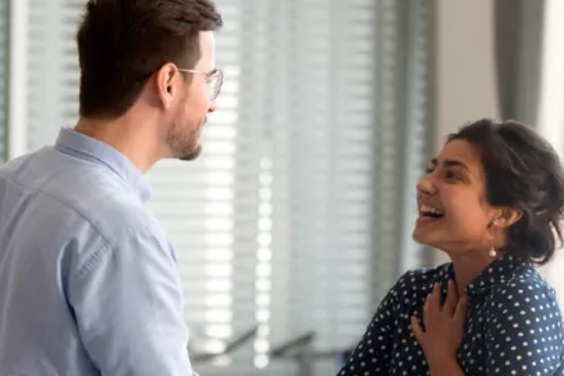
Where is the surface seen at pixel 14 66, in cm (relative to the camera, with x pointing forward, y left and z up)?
(800, 87, 40)

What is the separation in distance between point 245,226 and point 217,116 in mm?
384

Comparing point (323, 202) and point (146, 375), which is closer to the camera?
point (146, 375)

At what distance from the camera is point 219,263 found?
8279mm

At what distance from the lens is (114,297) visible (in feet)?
10.3

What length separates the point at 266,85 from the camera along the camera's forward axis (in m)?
8.34

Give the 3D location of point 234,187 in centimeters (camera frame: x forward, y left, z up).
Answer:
(829, 16, 0)

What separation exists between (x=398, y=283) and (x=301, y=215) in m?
4.42

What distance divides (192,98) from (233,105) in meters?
4.86

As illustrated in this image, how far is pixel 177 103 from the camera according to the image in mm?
3436

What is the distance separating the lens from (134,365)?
3.11m

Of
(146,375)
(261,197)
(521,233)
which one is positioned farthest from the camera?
(261,197)

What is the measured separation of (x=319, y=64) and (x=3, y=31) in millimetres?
1110

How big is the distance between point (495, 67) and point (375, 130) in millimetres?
462

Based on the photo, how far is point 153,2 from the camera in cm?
340

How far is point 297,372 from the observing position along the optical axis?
829cm

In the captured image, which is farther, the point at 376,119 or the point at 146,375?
the point at 376,119

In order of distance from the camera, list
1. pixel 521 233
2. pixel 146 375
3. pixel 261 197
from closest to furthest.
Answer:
pixel 146 375 → pixel 521 233 → pixel 261 197

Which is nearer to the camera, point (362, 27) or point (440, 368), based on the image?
point (440, 368)

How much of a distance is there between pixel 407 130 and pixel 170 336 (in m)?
5.43

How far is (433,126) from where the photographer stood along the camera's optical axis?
858cm

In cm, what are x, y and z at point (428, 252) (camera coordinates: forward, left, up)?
(846, -50, -22)

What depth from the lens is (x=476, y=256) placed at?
3.84 m
